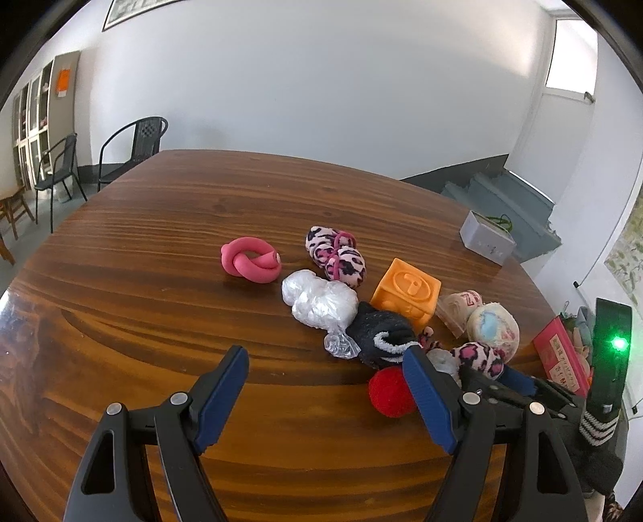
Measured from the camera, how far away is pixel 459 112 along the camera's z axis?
1.30 metres

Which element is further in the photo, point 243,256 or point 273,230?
point 273,230

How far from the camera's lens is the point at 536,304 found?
35.9 cm

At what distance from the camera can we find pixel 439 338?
0.24 metres

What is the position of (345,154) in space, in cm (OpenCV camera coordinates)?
(15.3, -94.5, 164.6)

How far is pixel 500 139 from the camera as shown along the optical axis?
1.36 metres

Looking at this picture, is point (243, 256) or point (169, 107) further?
point (169, 107)

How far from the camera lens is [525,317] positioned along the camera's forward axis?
12.34 inches

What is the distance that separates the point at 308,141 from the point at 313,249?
1.66 metres

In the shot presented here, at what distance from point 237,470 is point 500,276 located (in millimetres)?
501

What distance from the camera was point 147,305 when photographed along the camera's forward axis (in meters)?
0.19

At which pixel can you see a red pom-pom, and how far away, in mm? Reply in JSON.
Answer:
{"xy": [392, 392], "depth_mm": 153}

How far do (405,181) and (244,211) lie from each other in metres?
1.73

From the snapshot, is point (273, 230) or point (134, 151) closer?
point (273, 230)

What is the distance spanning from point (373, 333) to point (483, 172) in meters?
2.13

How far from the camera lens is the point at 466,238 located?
0.44 metres

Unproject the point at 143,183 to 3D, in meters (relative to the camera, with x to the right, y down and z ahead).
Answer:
(-0.363, -0.199, 0.367)

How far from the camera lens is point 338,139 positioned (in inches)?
61.94
